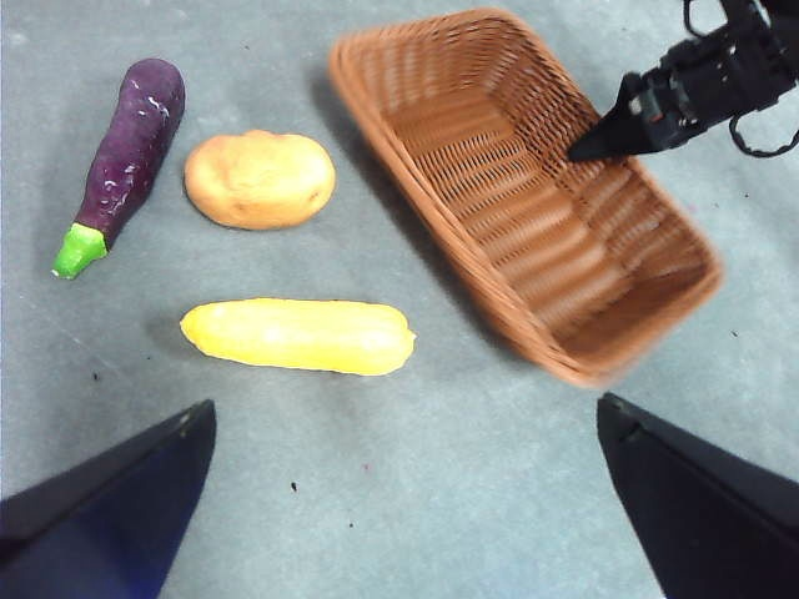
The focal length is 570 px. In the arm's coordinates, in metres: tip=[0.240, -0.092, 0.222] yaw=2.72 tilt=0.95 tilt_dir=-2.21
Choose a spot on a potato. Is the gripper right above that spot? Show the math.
Potato: at (256, 180)
Going straight down, the gripper lands at: (297, 553)
Gap right in the picture ~ -0.052 m
Gap up in the picture ~ 0.199 m
Picture right, in the arm's axes = (cos(yaw), sin(yaw)) = (cos(2.72), sin(2.72)) = (-0.912, 0.409)
Picture up, in the arm's axes = (-sin(yaw), cos(yaw)) = (-0.409, -0.912)
Move = gap right * picture right + gap up * picture up = -0.052 * (-0.912, 0.409) + 0.199 * (-0.409, -0.912) = (-0.034, -0.203) m
Target = tip + move = (0.240, -0.092) + (-0.034, -0.203) = (0.206, -0.295) m
Distance to move = sqrt((-0.034)**2 + (-0.203)**2) = 0.206 m
Lined up (within 0.02 m)? 0.206 >= 0.02, so no
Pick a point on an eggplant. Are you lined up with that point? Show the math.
Eggplant: at (147, 112)
Going straight down, the gripper lands at: (297, 553)
Gap right in the picture ~ -0.125 m
Gap up in the picture ~ 0.247 m
Picture right, in the arm's axes = (cos(yaw), sin(yaw)) = (cos(2.72), sin(2.72)) = (-0.912, 0.409)
Picture up, in the arm's axes = (-sin(yaw), cos(yaw)) = (-0.409, -0.912)
Move = gap right * picture right + gap up * picture up = -0.125 * (-0.912, 0.409) + 0.247 * (-0.409, -0.912) = (0.013, -0.276) m
Target = tip + move = (0.240, -0.092) + (0.013, -0.276) = (0.253, -0.368) m
Distance to move = sqrt(0.013**2 + (-0.276)**2) = 0.276 m
Lined up (within 0.02 m)? 0.276 >= 0.02, so no
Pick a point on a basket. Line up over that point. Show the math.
Basket: at (578, 258)
Going straight down, the gripper lands at: (297, 553)
Gap right in the picture ~ 0.200 m
Gap up in the picture ~ 0.223 m
Picture right, in the arm's axes = (cos(yaw), sin(yaw)) = (cos(2.72), sin(2.72)) = (-0.912, 0.409)
Picture up, in the arm's axes = (-sin(yaw), cos(yaw)) = (-0.409, -0.912)
Move = gap right * picture right + gap up * picture up = 0.200 * (-0.912, 0.409) + 0.223 * (-0.409, -0.912) = (-0.274, -0.122) m
Target = tip + move = (0.240, -0.092) + (-0.274, -0.122) = (-0.034, -0.214) m
Distance to move = sqrt((-0.274)**2 + (-0.122)**2) = 0.300 m
Already lined up (within 0.02 m)? 0.300 >= 0.02, so no
